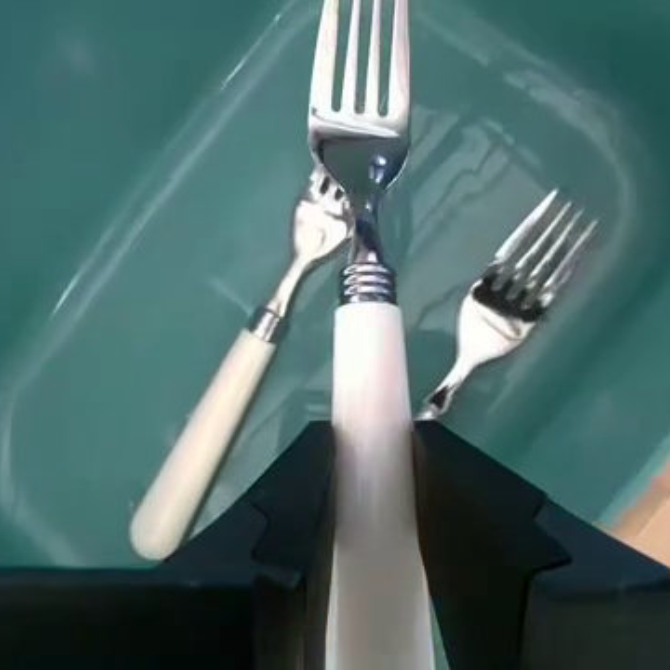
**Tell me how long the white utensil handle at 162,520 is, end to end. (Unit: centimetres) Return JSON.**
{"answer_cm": 8.6}

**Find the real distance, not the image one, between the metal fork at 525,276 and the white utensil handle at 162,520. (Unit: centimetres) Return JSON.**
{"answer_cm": 14.7}

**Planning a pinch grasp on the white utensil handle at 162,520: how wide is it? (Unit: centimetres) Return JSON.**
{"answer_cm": 1.7}

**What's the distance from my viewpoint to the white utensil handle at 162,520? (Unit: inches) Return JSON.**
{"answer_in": 8.2}

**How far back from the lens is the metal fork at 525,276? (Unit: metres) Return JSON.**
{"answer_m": 0.194}

